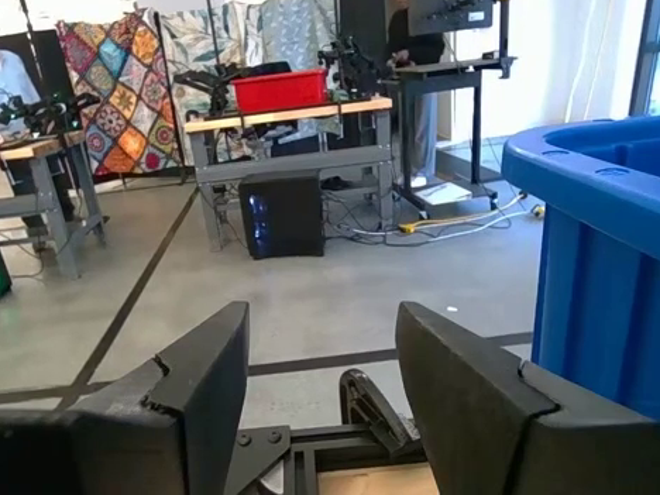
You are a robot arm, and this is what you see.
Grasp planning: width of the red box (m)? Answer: Around 0.20 meters, I'd say.
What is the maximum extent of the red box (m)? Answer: I'd guess 0.51 meters.
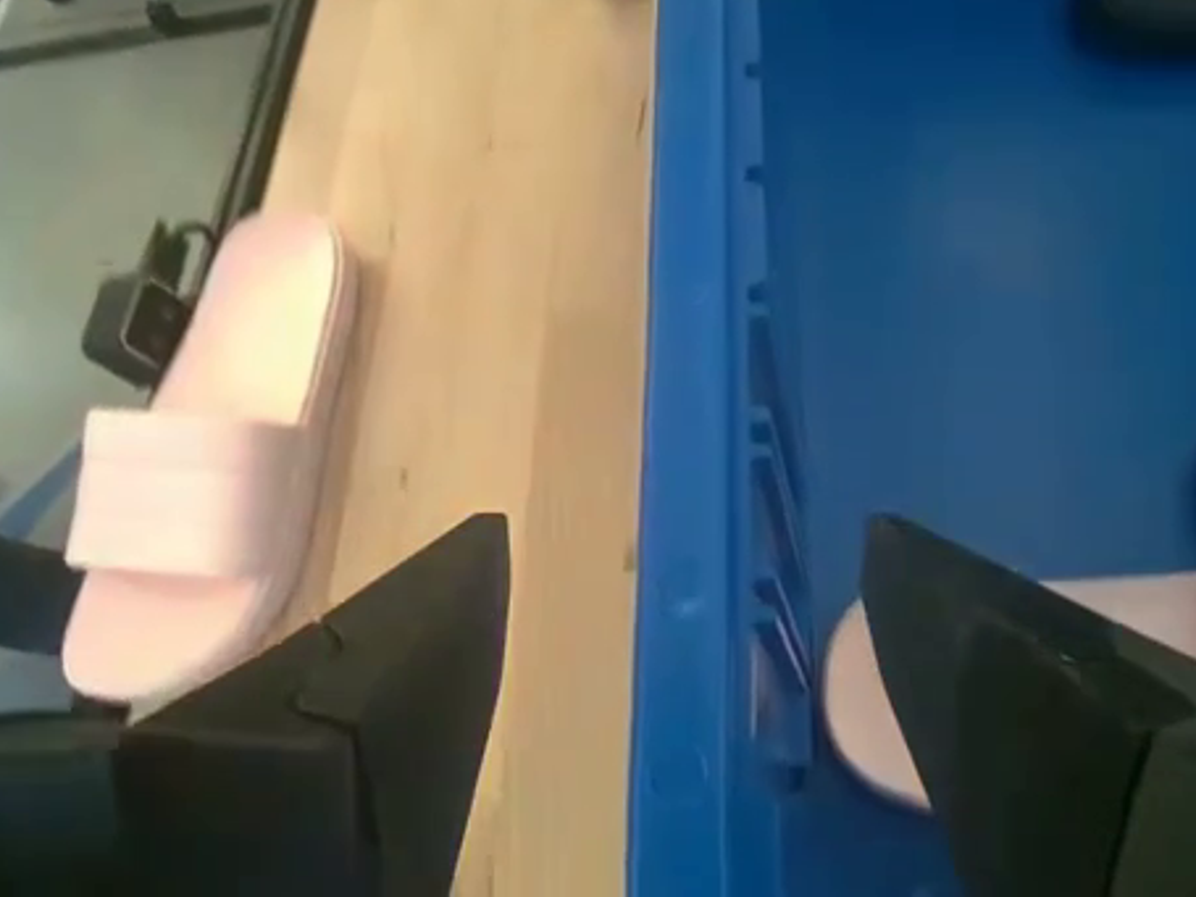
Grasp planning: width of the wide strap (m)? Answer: Around 0.09 meters, I'd say.
